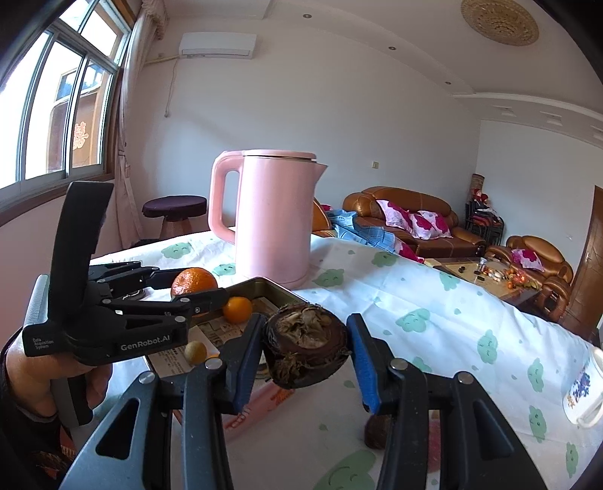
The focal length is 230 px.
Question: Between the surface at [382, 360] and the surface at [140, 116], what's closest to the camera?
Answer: the surface at [382, 360]

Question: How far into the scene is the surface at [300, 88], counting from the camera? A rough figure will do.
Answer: 206 cm

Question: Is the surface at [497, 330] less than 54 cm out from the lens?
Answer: yes

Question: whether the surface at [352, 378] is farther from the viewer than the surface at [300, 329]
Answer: yes

